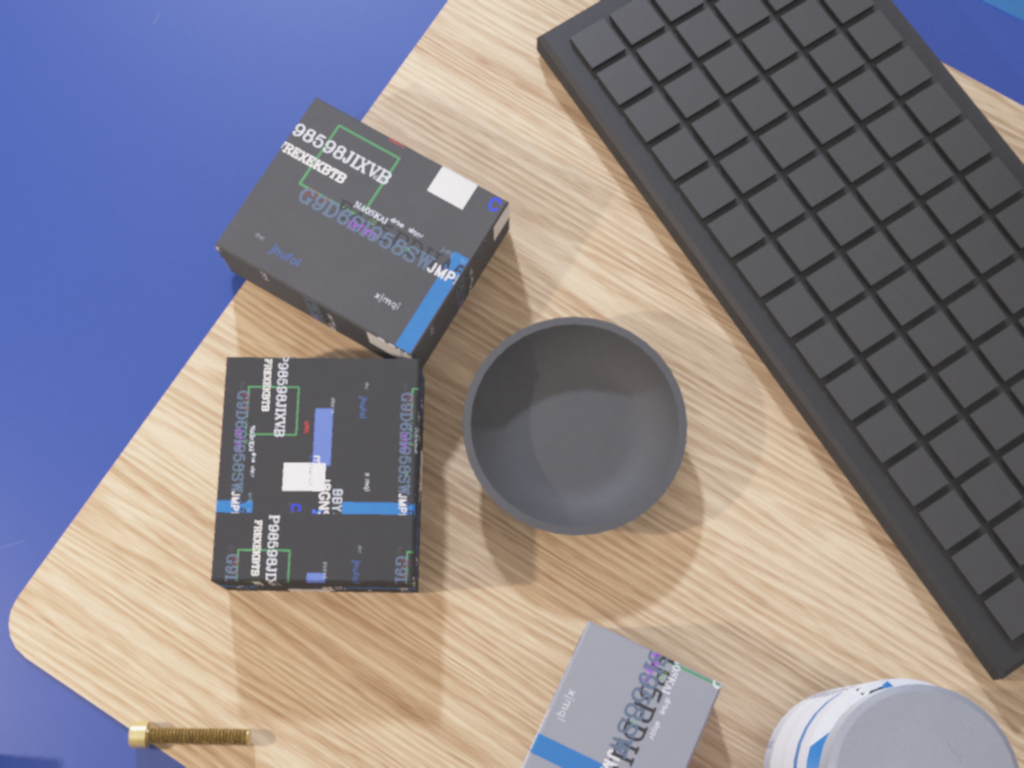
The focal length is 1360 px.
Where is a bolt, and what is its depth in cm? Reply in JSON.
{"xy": [184, 735], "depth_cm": 48.0}
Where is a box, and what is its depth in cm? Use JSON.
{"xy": [320, 475], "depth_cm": 48.0}
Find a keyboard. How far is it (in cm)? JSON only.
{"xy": [844, 253], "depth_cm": 52.0}
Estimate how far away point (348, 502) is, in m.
0.477
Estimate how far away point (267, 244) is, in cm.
50.5
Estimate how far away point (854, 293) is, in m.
0.512
